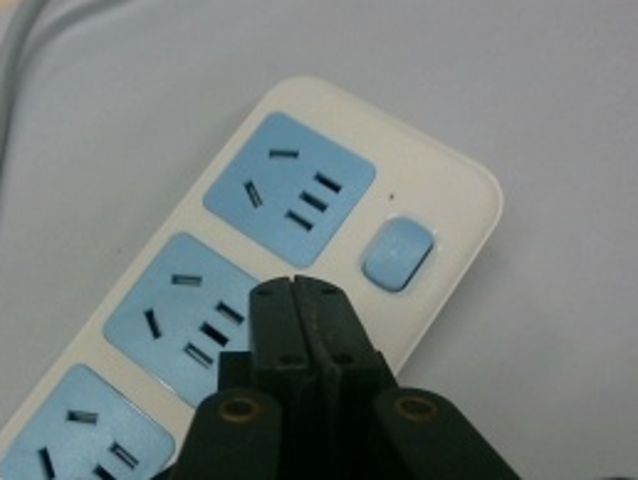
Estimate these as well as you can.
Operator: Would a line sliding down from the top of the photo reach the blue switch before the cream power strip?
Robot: no
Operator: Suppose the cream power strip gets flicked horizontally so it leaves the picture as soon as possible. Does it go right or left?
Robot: right
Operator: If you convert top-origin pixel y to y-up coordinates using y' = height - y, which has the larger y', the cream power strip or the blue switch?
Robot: the cream power strip
